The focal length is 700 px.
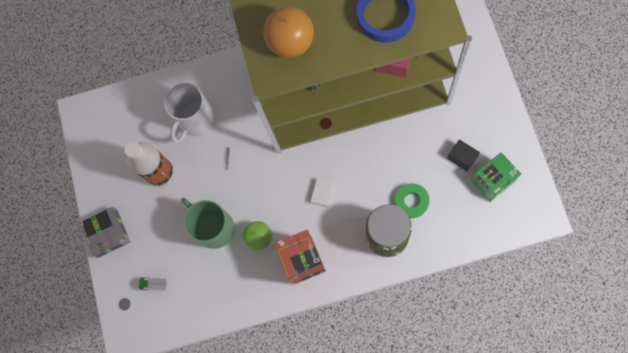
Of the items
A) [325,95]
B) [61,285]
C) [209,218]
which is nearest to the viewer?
[325,95]

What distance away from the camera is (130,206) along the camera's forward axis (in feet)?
4.812

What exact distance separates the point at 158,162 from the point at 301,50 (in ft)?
1.329

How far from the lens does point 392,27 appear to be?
46.48 inches

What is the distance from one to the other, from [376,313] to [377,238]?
832 millimetres

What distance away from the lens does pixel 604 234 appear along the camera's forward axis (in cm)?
205.9

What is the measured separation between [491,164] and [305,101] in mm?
380

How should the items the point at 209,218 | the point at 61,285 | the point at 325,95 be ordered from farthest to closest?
the point at 61,285 → the point at 209,218 → the point at 325,95

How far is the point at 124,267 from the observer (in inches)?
56.53

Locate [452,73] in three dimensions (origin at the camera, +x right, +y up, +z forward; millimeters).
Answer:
(259, 193, 1310)

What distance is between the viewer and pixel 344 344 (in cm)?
204.1

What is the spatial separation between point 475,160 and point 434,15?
0.369 m

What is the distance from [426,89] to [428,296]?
803 mm

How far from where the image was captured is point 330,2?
1.200m

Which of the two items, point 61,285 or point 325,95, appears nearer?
point 325,95

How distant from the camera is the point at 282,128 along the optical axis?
4.818 ft

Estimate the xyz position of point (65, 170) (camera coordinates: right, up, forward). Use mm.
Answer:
(-797, 19, 2241)

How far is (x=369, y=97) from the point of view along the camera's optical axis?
1311mm

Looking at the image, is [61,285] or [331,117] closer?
[331,117]

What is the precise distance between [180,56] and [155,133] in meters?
0.865

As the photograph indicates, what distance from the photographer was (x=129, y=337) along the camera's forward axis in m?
1.400

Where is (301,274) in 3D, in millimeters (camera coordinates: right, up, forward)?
(-23, -185, 1311)
